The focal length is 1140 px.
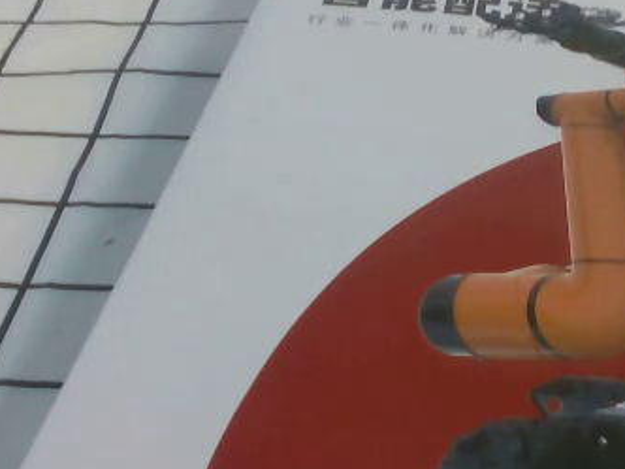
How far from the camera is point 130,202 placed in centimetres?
37.4

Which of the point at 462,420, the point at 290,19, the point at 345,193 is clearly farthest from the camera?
the point at 290,19

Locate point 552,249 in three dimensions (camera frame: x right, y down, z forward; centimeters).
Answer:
(5.3, 0.3, 25.3)

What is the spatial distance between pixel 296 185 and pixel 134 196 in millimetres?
108

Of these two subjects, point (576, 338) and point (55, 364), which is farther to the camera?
point (55, 364)

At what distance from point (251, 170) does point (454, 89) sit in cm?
6.2

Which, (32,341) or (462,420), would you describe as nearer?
(462,420)

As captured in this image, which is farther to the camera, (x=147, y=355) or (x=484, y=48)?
(x=484, y=48)

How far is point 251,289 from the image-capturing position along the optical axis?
253 millimetres

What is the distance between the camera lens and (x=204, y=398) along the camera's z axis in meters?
0.23

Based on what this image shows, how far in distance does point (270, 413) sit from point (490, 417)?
1.70 inches

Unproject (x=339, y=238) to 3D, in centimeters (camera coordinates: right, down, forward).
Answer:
(0.6, 0.1, 26.4)

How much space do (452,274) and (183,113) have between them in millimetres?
185

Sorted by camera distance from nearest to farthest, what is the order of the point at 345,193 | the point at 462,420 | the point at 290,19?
1. the point at 462,420
2. the point at 345,193
3. the point at 290,19

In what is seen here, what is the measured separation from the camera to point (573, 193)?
0.27m

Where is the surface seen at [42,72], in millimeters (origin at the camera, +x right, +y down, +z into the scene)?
(-100, -60, 438)

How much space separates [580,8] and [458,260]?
4.78 inches

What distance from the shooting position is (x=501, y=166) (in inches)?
10.99

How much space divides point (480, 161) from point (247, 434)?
100mm

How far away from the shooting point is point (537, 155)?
0.28 meters

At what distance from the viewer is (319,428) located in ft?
0.72

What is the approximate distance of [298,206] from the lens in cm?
27.5

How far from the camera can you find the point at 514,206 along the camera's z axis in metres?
0.27
